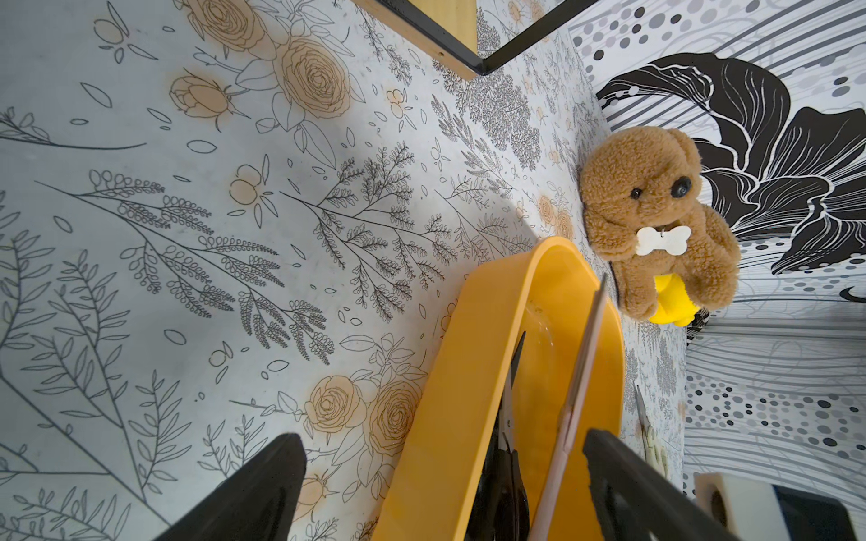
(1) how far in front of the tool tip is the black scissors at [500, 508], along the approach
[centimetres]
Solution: Approx. 4.0 cm
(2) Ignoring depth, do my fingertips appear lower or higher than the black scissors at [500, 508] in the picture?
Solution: Higher
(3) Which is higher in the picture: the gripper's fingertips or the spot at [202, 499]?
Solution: The gripper's fingertips
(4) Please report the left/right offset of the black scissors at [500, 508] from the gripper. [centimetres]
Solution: 3.7 cm to the right
